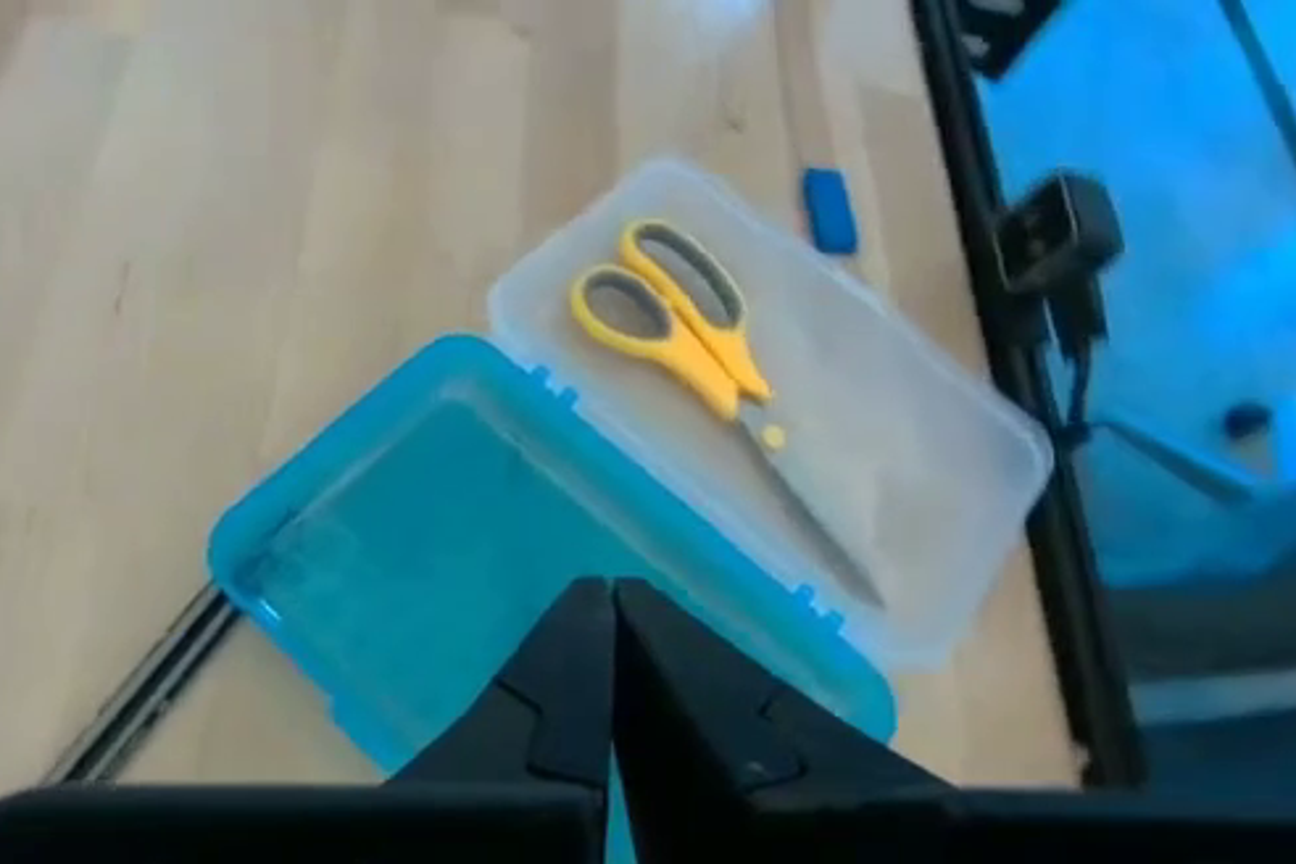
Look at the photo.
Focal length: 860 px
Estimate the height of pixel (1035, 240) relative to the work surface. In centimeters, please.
3.3
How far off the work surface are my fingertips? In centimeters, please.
20.0
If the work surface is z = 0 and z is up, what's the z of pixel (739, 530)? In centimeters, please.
0.0
